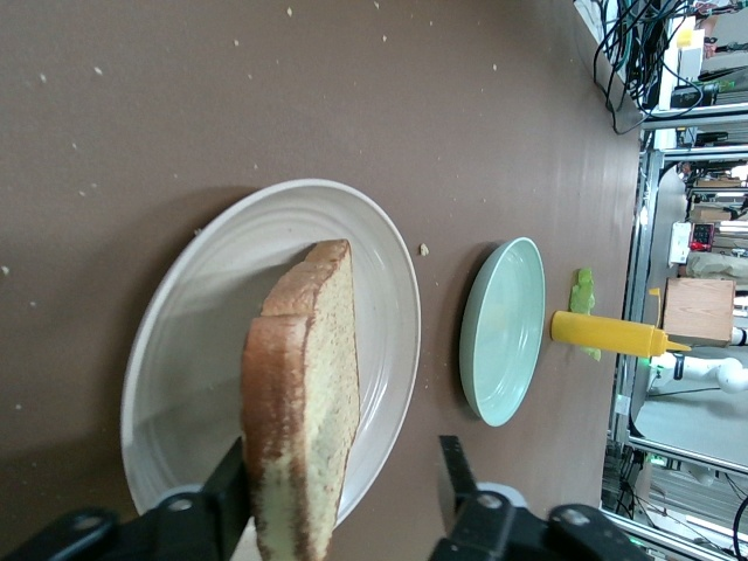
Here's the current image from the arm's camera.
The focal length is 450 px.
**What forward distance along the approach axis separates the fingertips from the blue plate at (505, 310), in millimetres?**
For the fingertips to be even with the blue plate at (505, 310), the arm must advance 347 mm.

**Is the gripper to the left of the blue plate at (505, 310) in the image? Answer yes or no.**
yes

